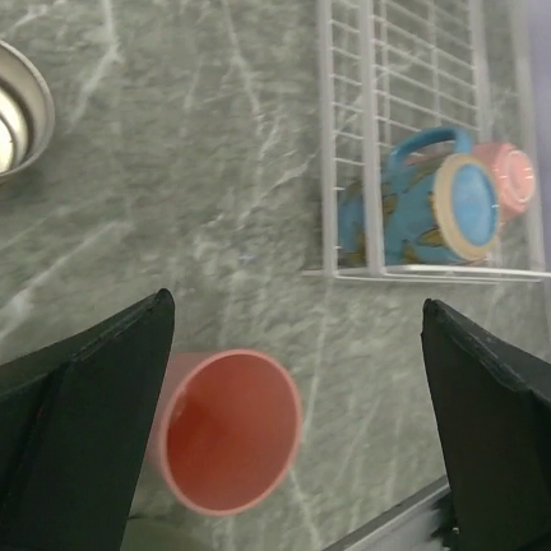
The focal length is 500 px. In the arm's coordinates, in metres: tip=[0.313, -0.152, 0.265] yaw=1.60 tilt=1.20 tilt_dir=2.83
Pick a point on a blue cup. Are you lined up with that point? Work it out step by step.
Blue cup: pixel (439, 200)
Going straight down, the gripper lands at: (71, 324)
Error right in the picture ~ 0.194 m
Error up in the picture ~ 0.089 m
Picture right, in the arm's axes = (cos(yaw), sin(yaw)) = (cos(1.60), sin(1.60)) = (-0.029, 1.000)
Picture up, in the arm's axes = (-sin(yaw), cos(yaw)) = (-1.000, -0.029)
Move = error right * picture right + error up * picture up = 0.194 * (-0.029, 1.000) + 0.089 * (-1.000, -0.029) = (-0.095, 0.191) m
Target = tip + move = (0.313, -0.152) + (-0.095, 0.191) = (0.218, 0.039) m
Length of the move = sqrt((-0.095)**2 + 0.191**2) = 0.213 m
Lined up (within 0.02 m)? 0.213 >= 0.02, so no
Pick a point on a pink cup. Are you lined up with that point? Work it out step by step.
Pink cup: pixel (223, 439)
Going straight down, the gripper lands at: (71, 324)
Error right in the picture ~ 0.084 m
Error up in the picture ~ -0.073 m
Picture right, in the arm's axes = (cos(yaw), sin(yaw)) = (cos(1.60), sin(1.60)) = (-0.029, 1.000)
Picture up, in the arm's axes = (-sin(yaw), cos(yaw)) = (-1.000, -0.029)
Move = error right * picture right + error up * picture up = 0.084 * (-0.029, 1.000) + (-0.073) * (-1.000, -0.029) = (0.071, 0.086) m
Target = tip + move = (0.313, -0.152) + (0.071, 0.086) = (0.384, -0.066) m
Length of the move = sqrt(0.071**2 + 0.086**2) = 0.112 m
Lined up (within 0.02 m)? 0.112 >= 0.02, so no
